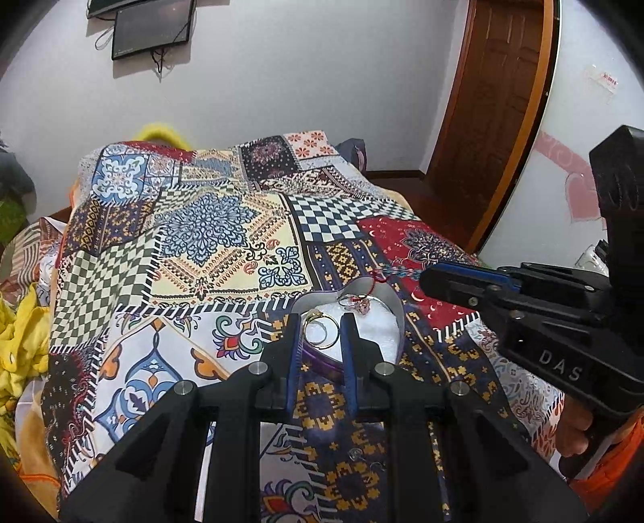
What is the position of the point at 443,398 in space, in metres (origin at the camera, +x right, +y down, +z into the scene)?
(0.039, 0.045, 0.063)

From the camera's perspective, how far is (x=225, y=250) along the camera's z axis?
0.256 metres

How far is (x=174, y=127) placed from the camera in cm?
97.4

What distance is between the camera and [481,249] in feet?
3.649

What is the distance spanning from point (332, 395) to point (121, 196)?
0.517 metres

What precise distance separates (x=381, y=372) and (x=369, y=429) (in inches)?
4.64

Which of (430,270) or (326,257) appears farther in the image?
(326,257)

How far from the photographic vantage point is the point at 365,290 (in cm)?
22.5

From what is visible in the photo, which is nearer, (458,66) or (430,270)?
(430,270)

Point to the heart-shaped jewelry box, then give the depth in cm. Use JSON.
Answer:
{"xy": [364, 317], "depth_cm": 21.1}

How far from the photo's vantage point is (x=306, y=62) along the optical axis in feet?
3.430

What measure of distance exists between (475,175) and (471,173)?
0.048 metres

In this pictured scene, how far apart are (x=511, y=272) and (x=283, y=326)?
7.45 inches

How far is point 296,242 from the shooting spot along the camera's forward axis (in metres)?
0.288

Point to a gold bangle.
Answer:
[322,331]

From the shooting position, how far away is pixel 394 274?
0.274 metres

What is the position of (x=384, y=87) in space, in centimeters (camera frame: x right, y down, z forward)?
(42.0, -116.5, 134.6)

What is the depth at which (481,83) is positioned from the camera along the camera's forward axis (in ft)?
3.881

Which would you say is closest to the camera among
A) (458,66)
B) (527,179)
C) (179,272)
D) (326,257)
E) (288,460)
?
(288,460)
